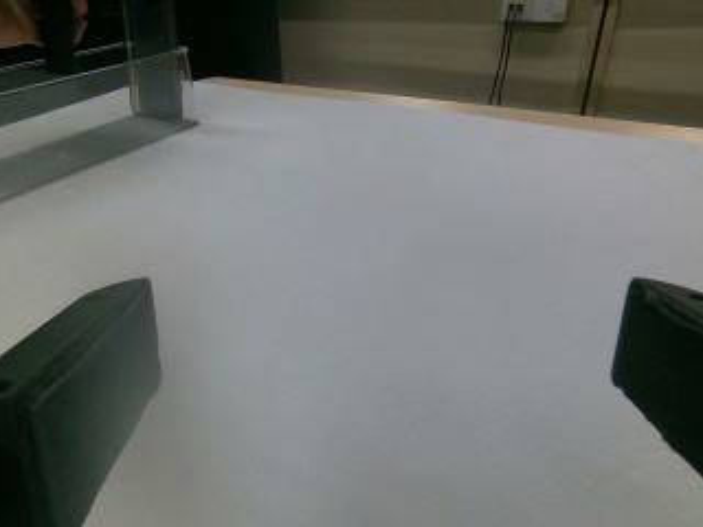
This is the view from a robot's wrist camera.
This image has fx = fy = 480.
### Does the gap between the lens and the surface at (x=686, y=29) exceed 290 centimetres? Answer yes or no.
No.

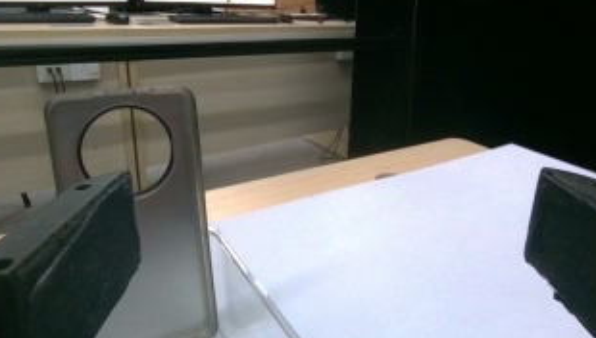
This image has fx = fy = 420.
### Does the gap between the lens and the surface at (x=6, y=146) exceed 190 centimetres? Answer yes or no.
No.

